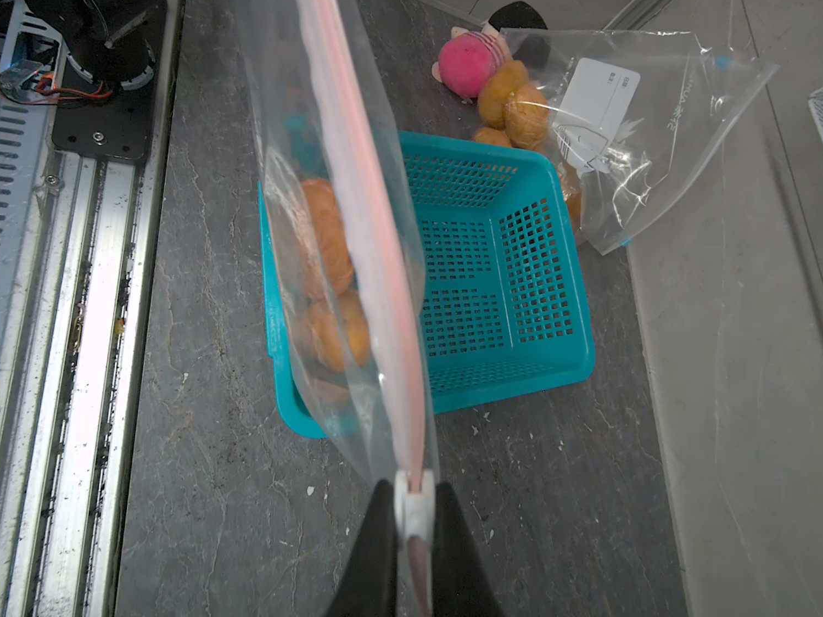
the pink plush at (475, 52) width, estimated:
7.8 centimeters
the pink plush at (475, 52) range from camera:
51.1 centimeters
